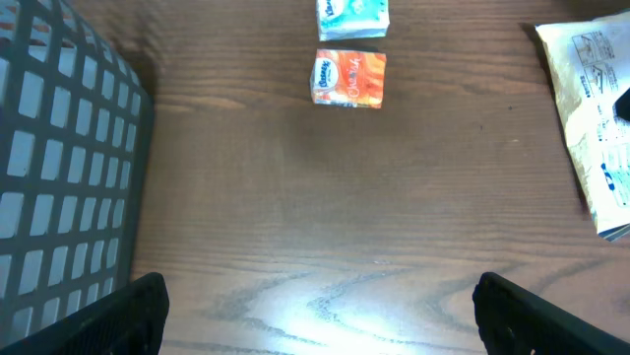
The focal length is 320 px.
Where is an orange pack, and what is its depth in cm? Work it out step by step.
Location: (348, 72)
Edges: (312, 75), (383, 81)
Size in the image = √((383 - 312)² + (81 - 75)²) = 71 px
Physical size ≈ 7.2 cm
Depth = focal length × physical size / size in the image = 320 × 7.2 / 71 = 32.5 cm
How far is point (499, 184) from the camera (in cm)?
33.4
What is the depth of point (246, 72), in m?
0.362
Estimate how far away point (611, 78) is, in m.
0.316
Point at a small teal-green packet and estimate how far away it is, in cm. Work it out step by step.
Location: (350, 19)
Edges: (318, 20), (389, 20)
Size in the image = 389 - 318 = 71 px
Physical size ≈ 7.4 cm
Depth = focal length × physical size / size in the image = 320 × 7.4 / 71 = 33.4 cm
